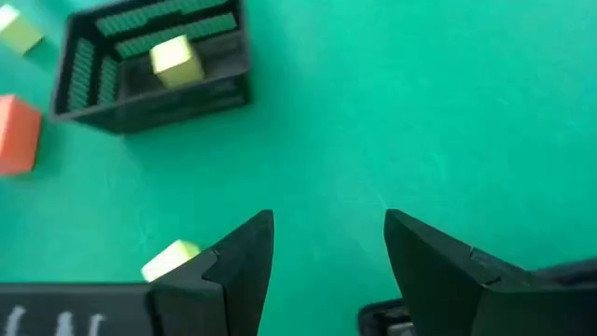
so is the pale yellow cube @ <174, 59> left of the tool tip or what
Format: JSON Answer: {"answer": true}
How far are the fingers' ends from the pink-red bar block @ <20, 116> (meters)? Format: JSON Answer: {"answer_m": 0.308}
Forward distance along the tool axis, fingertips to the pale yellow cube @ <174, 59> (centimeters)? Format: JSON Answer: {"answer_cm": 16.8}
